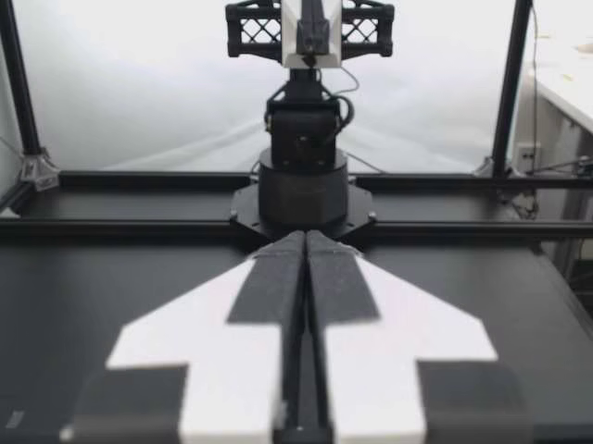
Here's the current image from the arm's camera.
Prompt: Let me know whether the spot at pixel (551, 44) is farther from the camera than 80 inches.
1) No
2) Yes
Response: 1) No

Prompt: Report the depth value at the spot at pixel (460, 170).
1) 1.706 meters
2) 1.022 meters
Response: 2) 1.022 meters

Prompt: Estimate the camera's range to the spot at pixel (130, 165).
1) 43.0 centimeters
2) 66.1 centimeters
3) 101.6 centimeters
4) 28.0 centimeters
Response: 3) 101.6 centimeters

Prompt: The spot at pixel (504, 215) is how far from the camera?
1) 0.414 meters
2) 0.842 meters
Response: 2) 0.842 meters

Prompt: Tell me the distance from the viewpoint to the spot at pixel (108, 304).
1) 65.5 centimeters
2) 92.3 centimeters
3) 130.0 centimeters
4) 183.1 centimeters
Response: 1) 65.5 centimeters

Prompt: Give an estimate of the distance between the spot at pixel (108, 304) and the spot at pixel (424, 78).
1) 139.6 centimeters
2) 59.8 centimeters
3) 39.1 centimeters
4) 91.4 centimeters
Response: 2) 59.8 centimeters

